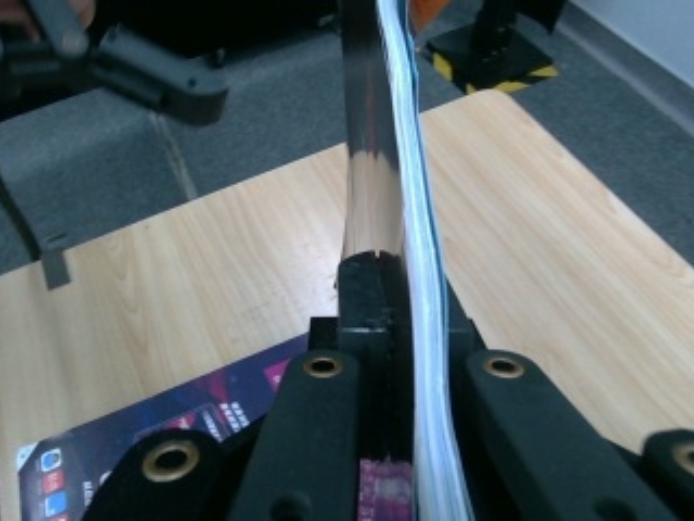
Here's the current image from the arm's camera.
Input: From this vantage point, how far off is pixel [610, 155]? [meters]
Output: 1.315 meters or so.
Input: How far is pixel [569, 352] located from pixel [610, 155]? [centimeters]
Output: About 114.0 centimeters, straight-line.
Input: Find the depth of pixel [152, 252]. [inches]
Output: About 17.8 inches.
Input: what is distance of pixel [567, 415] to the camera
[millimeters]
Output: It's roughly 59 millimeters from the lens.
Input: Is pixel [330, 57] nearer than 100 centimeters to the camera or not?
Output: No.
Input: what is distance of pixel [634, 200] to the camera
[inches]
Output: Maybe 48.3 inches.
